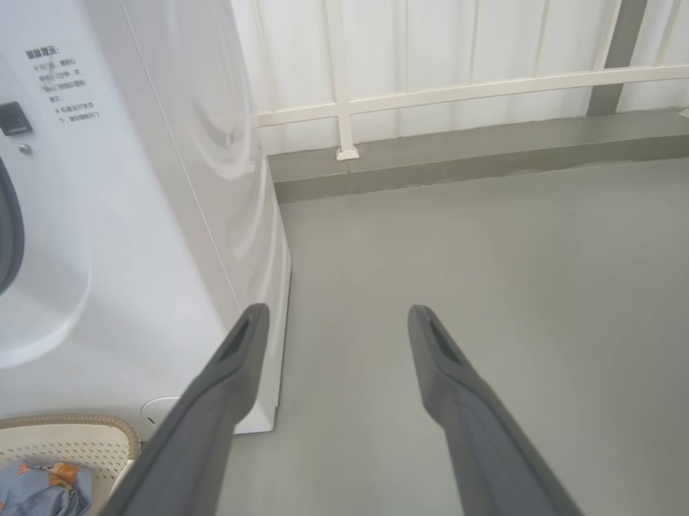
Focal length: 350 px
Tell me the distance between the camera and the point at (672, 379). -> 515 millimeters
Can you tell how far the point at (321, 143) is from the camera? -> 1250 millimeters
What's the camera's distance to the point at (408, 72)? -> 1106 millimeters
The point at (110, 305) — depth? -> 329 millimeters
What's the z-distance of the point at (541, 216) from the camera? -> 915 millimeters
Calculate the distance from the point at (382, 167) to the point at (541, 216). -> 462 millimeters
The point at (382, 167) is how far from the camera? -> 1112 millimeters
